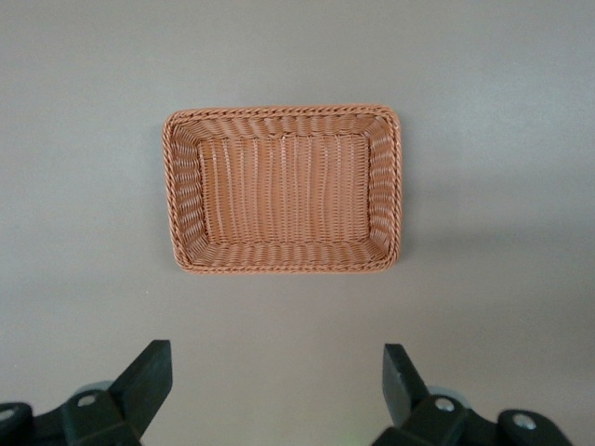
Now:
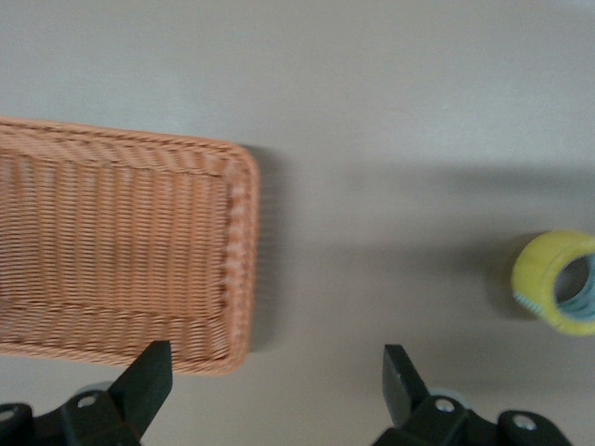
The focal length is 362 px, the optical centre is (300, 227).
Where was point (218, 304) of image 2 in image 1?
[364, 228]
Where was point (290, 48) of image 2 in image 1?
[401, 40]
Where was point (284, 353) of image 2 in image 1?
[413, 261]
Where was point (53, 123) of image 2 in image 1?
[261, 108]
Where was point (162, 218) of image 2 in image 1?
[321, 172]
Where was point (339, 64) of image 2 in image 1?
[436, 46]
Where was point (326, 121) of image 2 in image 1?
[431, 87]
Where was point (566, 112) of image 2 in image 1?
out of view
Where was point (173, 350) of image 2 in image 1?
[343, 260]
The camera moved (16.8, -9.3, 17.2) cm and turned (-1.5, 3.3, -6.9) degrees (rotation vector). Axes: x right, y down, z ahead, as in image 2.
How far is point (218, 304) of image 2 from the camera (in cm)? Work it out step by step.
In image 1: (364, 228)
Lens distortion: small
Corrected for the turn = (364, 228) rotated by (1.5, -3.3, 6.9) degrees = (343, 225)
Disparity in x = 343 - 218 = 125 px
Pixels from centre = 343 - 300 = 43 px
Depth = (focal length * move right - pixels from centre * move ahead) / disparity = (362 * 16.8 - 43 * 17.2) / 125 = (6081.6 - 739.6) / 125 = 5342 / 125 = 42.7 cm
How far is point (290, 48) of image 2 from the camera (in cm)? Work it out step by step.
In image 1: (401, 40)
Lens distortion: small
Corrected for the turn = (401, 40) rotated by (1.5, -3.3, 6.9) degrees = (402, 43)
Disparity in x = 402 - 290 = 112 px
Pixels from centre = 402 - 300 = 102 px
Depth = (focal length * move right - pixels from centre * move ahead) / disparity = (362 * 16.8 - 102 * 17.2) / 112 = (6081.6 - 1754.4) / 112 = 4327.2 / 112 = 38.6 cm
